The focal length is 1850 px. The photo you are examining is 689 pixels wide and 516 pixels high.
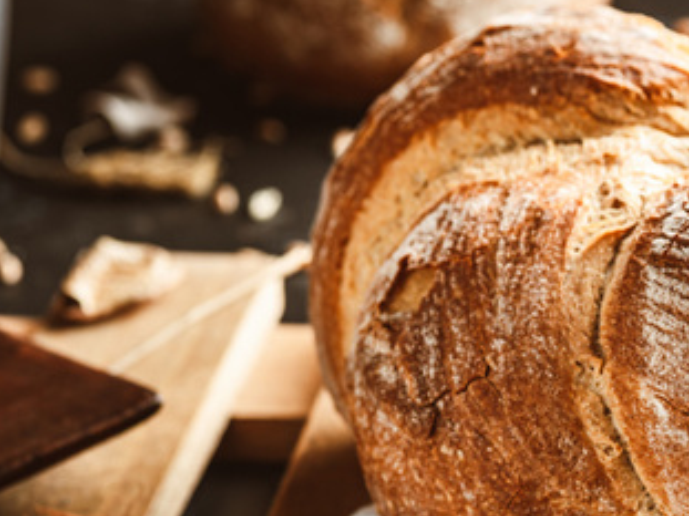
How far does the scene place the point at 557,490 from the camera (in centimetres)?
126

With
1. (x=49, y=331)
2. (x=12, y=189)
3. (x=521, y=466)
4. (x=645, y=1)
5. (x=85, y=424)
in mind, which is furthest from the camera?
(x=645, y=1)

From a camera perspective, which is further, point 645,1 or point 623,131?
point 645,1

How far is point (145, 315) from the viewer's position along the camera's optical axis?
1946 millimetres

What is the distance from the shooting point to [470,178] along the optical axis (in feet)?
4.67

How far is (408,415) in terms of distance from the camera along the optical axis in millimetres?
1311

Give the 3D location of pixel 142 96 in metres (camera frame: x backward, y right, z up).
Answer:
(-2.80, -0.30, 0.24)

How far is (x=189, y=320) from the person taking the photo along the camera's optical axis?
1.92 metres

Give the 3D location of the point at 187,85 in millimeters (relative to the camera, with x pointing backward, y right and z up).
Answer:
(-2894, -245, 269)

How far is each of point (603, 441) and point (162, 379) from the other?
2.17 ft

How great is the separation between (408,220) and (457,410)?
23 centimetres

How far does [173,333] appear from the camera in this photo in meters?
1.90

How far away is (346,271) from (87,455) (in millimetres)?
343

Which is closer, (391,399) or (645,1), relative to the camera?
(391,399)

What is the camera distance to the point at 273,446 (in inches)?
69.8

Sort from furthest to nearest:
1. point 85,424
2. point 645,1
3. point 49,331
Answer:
point 645,1, point 49,331, point 85,424

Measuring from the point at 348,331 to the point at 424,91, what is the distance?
21 cm

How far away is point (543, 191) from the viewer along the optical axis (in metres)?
1.33

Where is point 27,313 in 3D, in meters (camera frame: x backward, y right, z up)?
(-2.21, -0.38, -0.07)

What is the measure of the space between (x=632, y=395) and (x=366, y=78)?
159cm

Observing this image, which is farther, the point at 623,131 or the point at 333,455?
the point at 333,455

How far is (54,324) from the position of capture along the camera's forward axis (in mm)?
1961

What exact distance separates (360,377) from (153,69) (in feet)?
5.44
